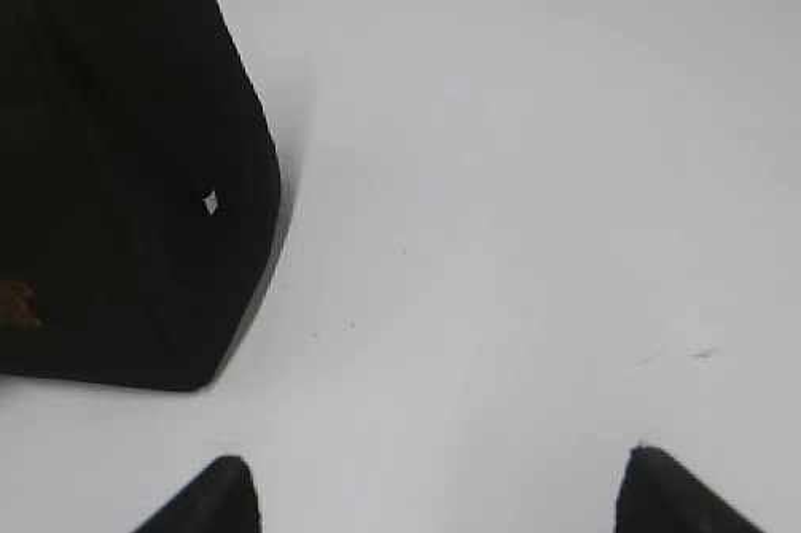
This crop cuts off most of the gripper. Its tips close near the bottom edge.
Measured against the claw, the black bag at pixel 110,207 lies left.
In the pointing direction, the distance still to close between the jaws and the black bag at pixel 110,207 is 20.6 centimeters.
